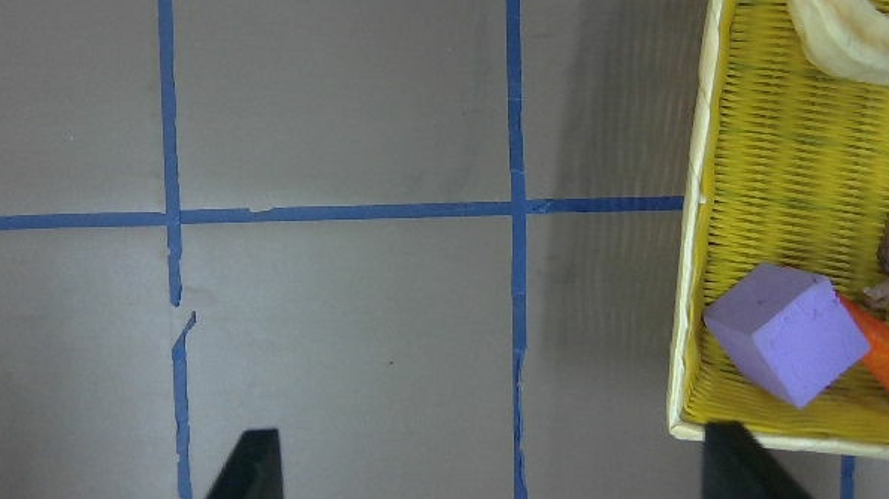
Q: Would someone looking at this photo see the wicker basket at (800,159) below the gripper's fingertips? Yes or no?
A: No.
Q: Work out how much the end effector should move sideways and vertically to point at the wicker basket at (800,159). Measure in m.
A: Right 0.241 m, then up 0.049 m.
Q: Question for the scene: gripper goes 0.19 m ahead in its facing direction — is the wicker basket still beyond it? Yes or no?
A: Yes.
